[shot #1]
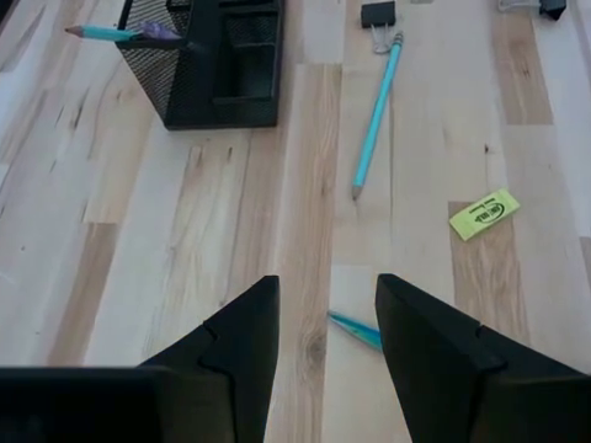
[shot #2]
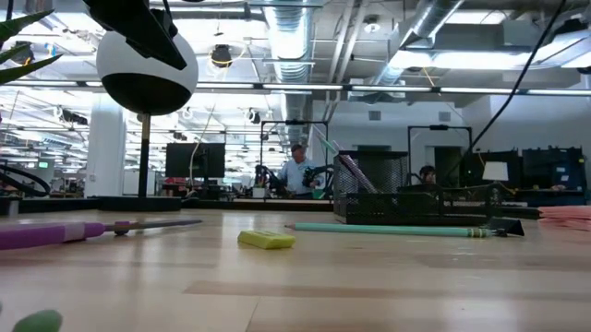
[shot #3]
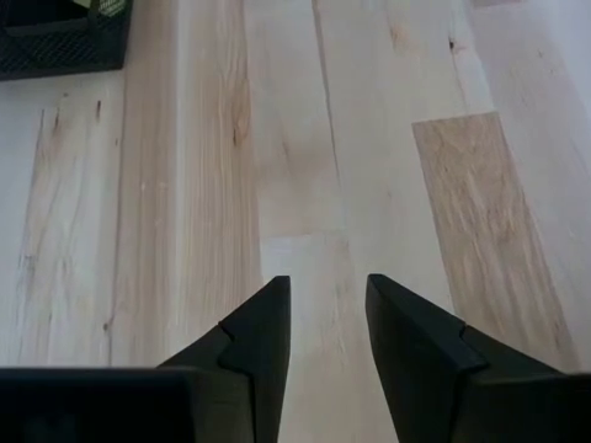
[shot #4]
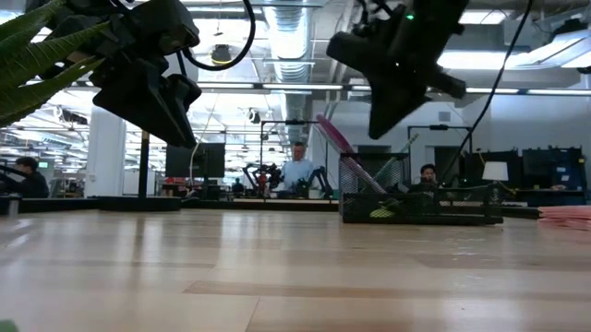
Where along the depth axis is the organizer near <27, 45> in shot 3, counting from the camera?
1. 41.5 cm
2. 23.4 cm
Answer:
2.
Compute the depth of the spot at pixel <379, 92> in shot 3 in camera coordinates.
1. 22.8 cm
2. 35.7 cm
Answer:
1.
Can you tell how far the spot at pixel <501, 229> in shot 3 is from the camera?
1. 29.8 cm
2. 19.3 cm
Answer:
2.
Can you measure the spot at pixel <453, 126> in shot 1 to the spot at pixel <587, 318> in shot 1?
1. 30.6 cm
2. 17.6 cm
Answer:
2.
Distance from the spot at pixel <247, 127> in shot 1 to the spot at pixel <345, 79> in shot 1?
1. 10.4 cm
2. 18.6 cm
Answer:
1.
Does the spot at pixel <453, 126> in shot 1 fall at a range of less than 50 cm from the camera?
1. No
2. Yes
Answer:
2.
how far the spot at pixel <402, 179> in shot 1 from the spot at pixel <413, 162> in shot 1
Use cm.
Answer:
1.9 cm
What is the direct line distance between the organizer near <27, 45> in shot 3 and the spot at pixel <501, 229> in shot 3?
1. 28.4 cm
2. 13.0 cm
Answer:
1.
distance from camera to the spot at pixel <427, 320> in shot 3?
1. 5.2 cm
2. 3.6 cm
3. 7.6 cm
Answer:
3.
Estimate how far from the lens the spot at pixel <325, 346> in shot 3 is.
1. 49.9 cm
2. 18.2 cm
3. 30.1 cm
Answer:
2.
